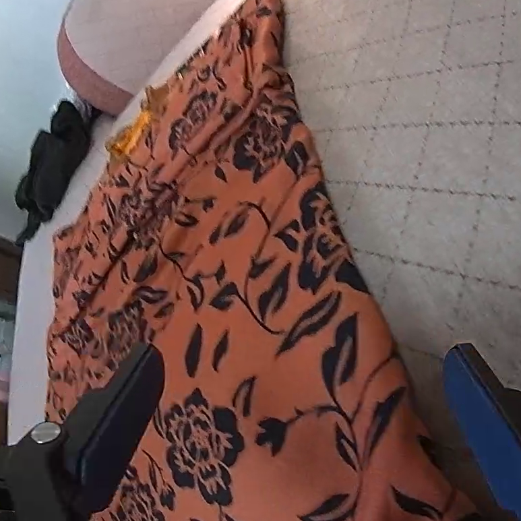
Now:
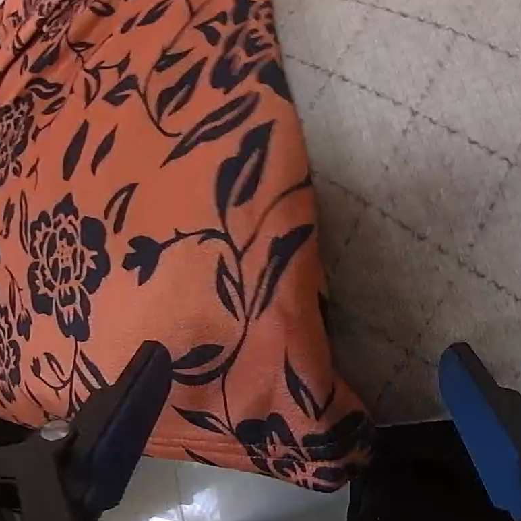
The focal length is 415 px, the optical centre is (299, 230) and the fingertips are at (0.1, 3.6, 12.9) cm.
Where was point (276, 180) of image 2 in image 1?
[369, 359]
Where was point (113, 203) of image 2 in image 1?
[238, 394]
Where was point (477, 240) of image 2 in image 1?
out of view
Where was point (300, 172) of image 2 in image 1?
[386, 348]
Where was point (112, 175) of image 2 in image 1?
[233, 371]
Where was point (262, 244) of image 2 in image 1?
[367, 409]
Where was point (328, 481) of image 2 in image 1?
out of view
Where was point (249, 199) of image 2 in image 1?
[351, 377]
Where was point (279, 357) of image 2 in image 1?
[396, 490]
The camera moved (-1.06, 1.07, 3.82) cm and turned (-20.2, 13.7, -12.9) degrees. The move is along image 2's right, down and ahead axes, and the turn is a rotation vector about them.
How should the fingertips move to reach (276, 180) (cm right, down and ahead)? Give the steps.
Same point in image 1: (369, 359)
Lens distortion: too large to triangulate
Depth ≈ 14.3 cm
Right of the camera = (x - centre x) * depth / focal length = (276 - 299) * 14.3 / 415 = -0.8 cm
Down from the camera = (y - centre y) * depth / focal length = (180 - 230) * 14.3 / 415 = -1.7 cm
From the fingertips = (right, down, depth) - fingertips = (-0.8, -1.7, 14.3) - (0.1, 3.6, 12.9) = (-0.9, -5.3, 1.4) cm
Would closing now pinch that exact spot? no
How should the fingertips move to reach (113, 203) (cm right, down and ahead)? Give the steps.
Same point in image 1: (238, 394)
Lens distortion: too large to triangulate
Depth ≈ 18.4 cm
Right of the camera ≈ -8.9 cm
Down from the camera ≈ -1.3 cm
From the fingertips = (right, down, depth) - fingertips = (-8.9, -1.3, 18.4) - (0.1, 3.6, 12.9) = (-9.0, -4.9, 5.5) cm
Would closing now pinch that exact spot? no
